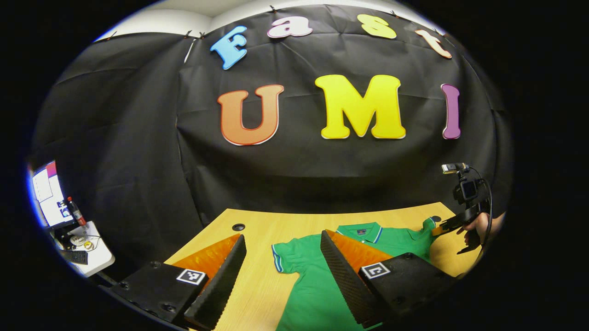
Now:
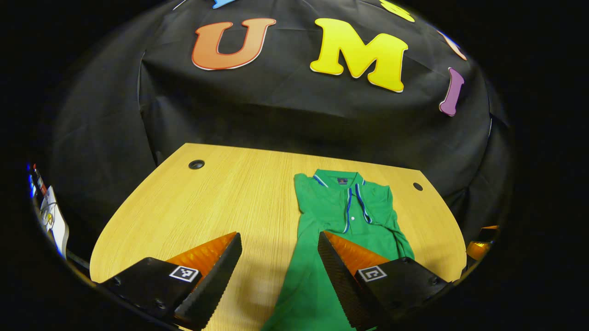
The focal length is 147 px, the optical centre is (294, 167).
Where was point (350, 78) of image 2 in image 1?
[357, 138]
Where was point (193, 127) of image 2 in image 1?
[231, 194]
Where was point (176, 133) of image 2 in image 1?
[218, 199]
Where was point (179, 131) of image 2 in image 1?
[220, 197]
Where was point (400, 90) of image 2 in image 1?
[403, 135]
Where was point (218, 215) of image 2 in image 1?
[259, 266]
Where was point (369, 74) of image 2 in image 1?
[372, 129]
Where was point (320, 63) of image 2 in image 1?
[329, 129]
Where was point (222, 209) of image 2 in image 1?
[262, 261]
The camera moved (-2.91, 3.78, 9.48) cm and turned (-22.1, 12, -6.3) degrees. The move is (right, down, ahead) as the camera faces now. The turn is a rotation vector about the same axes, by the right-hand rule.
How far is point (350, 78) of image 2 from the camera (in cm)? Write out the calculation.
Match in image 1: (357, 138)
Lens distortion: too large to triangulate
Depth by eye ≈ 34.5 cm
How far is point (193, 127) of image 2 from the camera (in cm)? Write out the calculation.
Match in image 1: (231, 194)
Lens distortion: too large to triangulate
Depth by eye ≈ 43.6 cm
